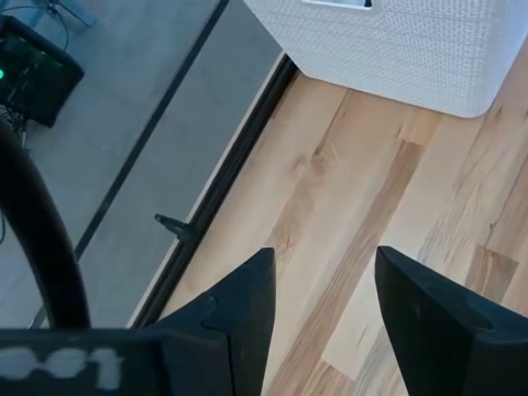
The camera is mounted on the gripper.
Tell me which way, left or right, the TCP should go for the basket at pixel <415, 44>.
1: right
2: left
Answer: 1
For this image, determine the depth of the basket at pixel <415, 44>.
1: 16.0 cm
2: 8.0 cm
3: 31.9 cm
Answer: 3
